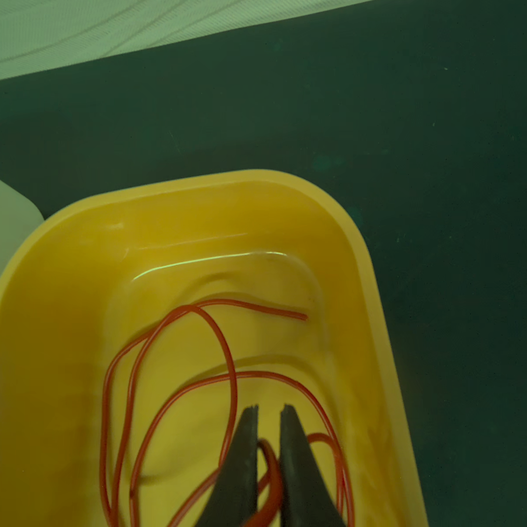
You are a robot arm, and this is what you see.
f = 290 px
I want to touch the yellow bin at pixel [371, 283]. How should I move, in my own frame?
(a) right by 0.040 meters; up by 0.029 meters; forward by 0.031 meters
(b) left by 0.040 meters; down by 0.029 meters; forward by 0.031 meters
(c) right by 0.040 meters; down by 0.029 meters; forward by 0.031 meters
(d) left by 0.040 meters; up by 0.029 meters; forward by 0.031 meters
a
